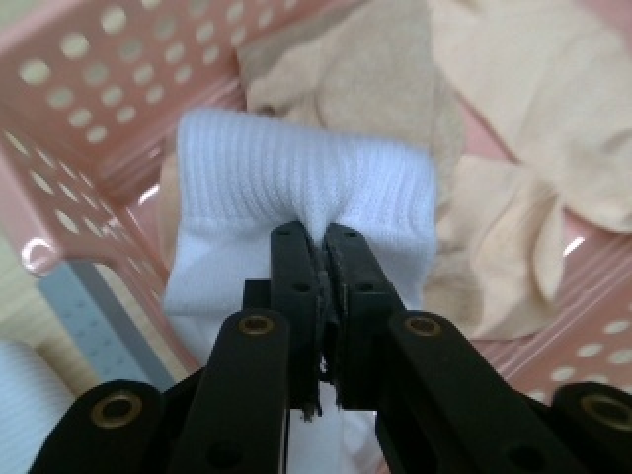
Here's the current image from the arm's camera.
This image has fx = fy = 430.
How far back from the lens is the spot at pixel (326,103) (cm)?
18.2
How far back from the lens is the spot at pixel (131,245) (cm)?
16.9
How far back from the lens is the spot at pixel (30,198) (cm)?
11.1
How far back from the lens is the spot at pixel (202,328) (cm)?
13.1
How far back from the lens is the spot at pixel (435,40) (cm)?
21.4
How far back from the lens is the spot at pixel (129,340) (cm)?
10.9
